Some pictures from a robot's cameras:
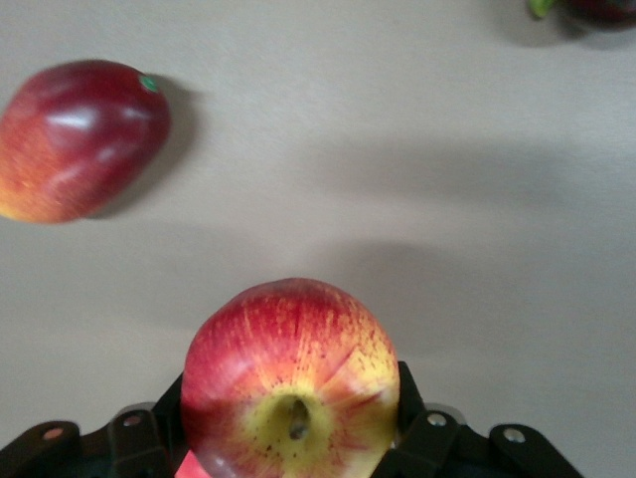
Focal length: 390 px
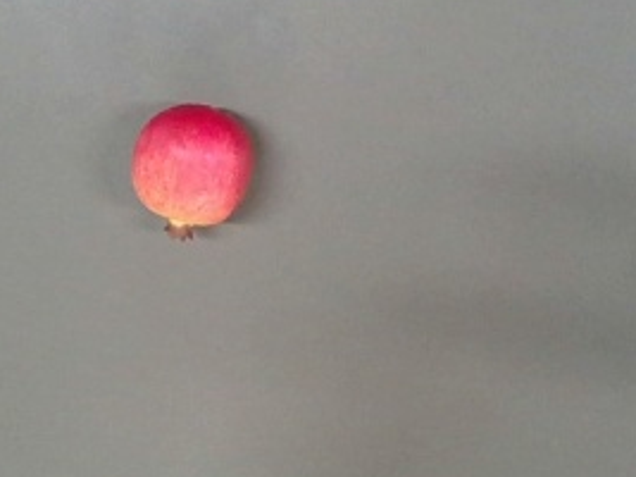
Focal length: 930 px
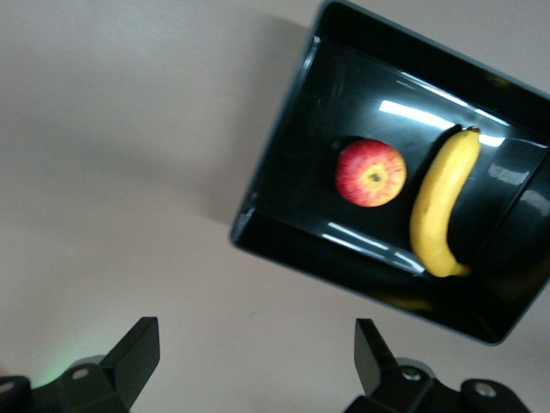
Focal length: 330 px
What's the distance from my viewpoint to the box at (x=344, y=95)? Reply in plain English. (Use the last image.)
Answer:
38.2cm from the camera.
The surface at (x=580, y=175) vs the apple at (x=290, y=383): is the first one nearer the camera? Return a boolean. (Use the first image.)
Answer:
False
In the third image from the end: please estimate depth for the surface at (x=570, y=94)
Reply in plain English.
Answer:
About 20.7cm.
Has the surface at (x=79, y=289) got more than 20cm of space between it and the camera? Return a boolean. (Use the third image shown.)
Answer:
True
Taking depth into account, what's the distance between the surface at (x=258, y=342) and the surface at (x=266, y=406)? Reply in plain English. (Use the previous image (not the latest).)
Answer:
roughly 5.0cm
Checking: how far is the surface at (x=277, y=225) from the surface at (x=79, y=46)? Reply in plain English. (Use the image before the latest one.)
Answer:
18.0cm or so.
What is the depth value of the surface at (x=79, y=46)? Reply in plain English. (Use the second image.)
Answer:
About 62.0cm from the camera.
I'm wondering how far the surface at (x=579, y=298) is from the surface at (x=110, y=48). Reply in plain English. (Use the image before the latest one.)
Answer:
About 36.7cm apart.
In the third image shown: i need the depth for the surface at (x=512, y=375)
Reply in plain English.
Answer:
It's about 49.5cm away.
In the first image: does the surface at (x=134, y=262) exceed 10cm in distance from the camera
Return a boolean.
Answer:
True
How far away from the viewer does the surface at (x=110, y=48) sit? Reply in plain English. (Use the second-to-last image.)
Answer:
Depth: 62.0cm.
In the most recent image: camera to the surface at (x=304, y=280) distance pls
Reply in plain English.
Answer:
It's 46.1cm away.
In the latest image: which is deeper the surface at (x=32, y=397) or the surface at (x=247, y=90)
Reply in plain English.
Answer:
It's the surface at (x=247, y=90).
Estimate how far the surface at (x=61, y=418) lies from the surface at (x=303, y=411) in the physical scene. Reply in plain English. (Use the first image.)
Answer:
About 28.1cm.
